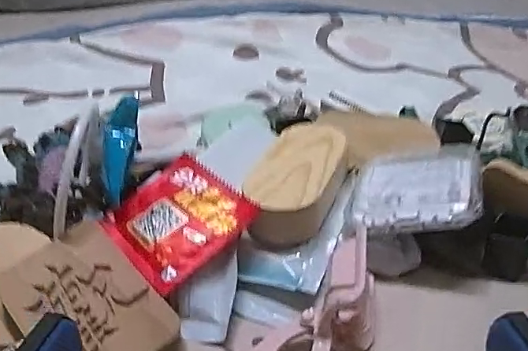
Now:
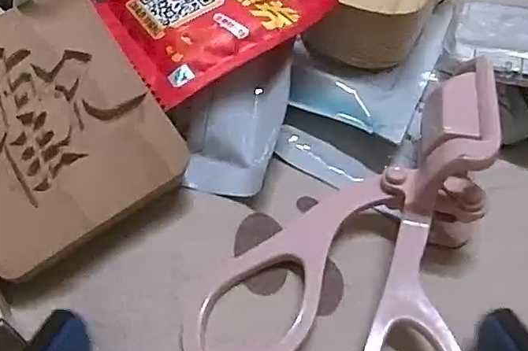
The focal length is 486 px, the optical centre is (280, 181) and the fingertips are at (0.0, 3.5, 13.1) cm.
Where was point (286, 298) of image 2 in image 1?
out of view
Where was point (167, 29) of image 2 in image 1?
[155, 243]
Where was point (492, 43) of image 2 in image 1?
[381, 202]
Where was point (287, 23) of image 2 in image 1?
[229, 228]
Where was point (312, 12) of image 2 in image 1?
[245, 217]
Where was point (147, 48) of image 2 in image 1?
[145, 256]
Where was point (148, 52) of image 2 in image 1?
[146, 259]
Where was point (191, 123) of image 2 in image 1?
[179, 300]
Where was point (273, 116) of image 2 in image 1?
[230, 289]
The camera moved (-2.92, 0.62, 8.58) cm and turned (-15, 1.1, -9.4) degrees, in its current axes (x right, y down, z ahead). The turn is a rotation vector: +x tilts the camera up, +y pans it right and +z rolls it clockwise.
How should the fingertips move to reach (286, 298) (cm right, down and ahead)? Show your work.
Same point in image 1: out of view, so can't triangulate
Estimated depth ≈ 12.1 cm
Right of the camera = (x - centre x) · depth / focal length = (286 - 280) · 12.1 / 486 = 0.1 cm
Down from the camera = (y - centre y) · depth / focal length = (298 - 181) · 12.1 / 486 = 2.9 cm
From the fingertips = (right, down, depth) - fingertips = (0.1, 2.9, 12.1) - (0.0, 3.5, 13.1) = (0.1, -0.6, -1.0) cm
Between the fingers? yes
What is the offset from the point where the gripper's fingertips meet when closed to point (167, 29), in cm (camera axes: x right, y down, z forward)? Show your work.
Same point in image 1: (155, 243)
Lens distortion: too large to triangulate
Estimated depth ≈ 14.1 cm
Right of the camera ≈ -3.4 cm
Down from the camera ≈ -4.7 cm
From the fingertips = (right, down, depth) - fingertips = (-3.4, -4.7, 14.1) - (0.0, 3.5, 13.1) = (-3.4, -8.2, 1.0) cm
Between the fingers? no
